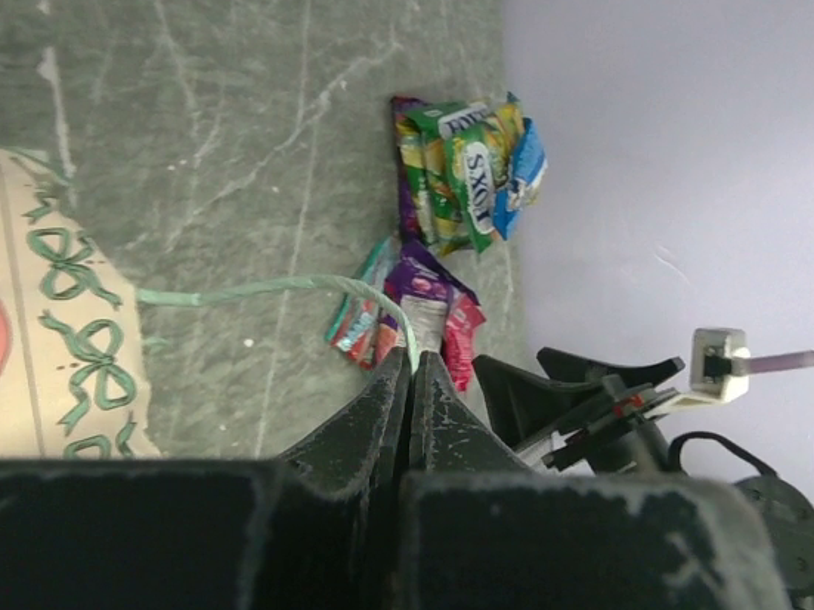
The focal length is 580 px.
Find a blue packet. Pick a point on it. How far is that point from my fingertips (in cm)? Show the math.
Where the fingertips would meet: at (446, 365), depth ~ 14.9 cm
Blue packet: at (529, 163), depth ~ 59.3 cm
Forward = object depth - fingertip depth = 59.3 - 14.9 = 44.4 cm
Right of the fingertips ~ 8.9 cm
Down from the fingertips ~ -15.1 cm
Distance = sqrt(forward**2 + right**2 + down**2) = sqrt(44.4**2 + 8.9**2 + (-15.1)**2) = 47.7 cm
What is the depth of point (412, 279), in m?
0.545
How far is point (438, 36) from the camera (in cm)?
69.4
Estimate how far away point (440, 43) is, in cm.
70.0
